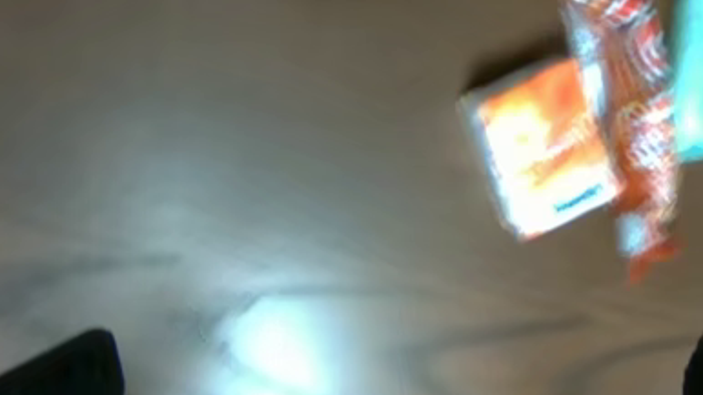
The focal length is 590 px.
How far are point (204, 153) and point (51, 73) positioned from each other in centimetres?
7.2

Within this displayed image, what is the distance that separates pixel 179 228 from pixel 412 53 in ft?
0.45

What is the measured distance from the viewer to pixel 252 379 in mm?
315

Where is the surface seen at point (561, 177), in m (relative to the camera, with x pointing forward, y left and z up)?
(0.267, -0.097, 0.009)

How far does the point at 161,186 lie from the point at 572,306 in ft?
0.73

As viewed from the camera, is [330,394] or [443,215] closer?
[443,215]

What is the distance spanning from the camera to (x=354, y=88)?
0.907ft

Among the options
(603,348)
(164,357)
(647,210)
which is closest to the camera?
(647,210)

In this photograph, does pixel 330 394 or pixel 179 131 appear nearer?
pixel 179 131

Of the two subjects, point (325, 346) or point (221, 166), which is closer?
point (221, 166)

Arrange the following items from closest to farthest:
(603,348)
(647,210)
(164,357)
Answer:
1. (647,210)
2. (164,357)
3. (603,348)

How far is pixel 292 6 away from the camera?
26.3cm

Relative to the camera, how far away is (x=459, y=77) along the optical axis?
279mm

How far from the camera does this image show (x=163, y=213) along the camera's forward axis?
11.23 inches

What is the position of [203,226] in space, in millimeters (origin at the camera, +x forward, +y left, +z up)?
(289, 70, -13)

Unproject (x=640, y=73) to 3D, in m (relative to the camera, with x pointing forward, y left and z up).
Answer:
(0.249, -0.128, 0.055)

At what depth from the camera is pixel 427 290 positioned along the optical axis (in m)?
0.31

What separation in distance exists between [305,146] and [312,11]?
0.06 m

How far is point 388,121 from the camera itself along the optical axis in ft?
0.93

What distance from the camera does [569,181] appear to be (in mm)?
267

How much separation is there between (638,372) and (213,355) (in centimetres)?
23.8

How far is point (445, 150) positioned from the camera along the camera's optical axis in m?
0.29

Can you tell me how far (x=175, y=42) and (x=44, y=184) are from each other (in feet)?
0.29
